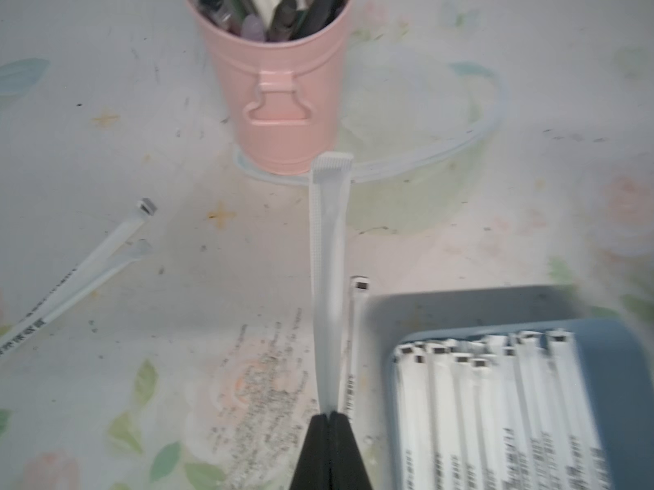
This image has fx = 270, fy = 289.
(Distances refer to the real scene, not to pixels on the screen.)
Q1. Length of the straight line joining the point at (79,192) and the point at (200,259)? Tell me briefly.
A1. Close to 11.7 cm.

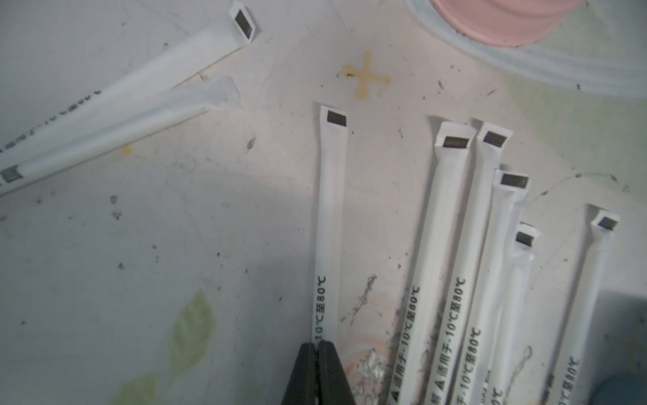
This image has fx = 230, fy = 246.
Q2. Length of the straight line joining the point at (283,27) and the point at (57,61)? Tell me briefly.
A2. Close to 9.6 cm.

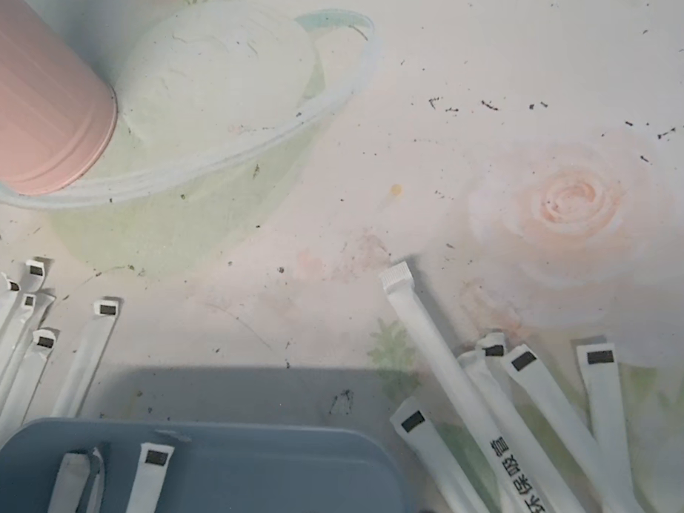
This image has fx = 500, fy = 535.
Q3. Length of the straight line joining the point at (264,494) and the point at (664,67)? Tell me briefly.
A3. Close to 28.9 cm.

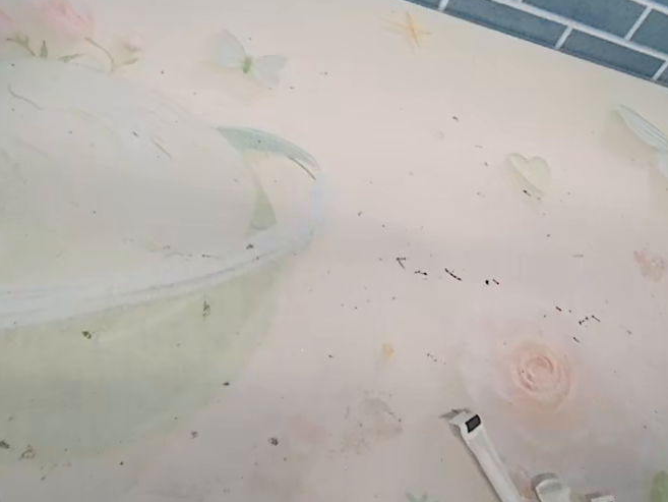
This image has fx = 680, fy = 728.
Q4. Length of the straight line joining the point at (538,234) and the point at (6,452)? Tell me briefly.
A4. Close to 29.9 cm.

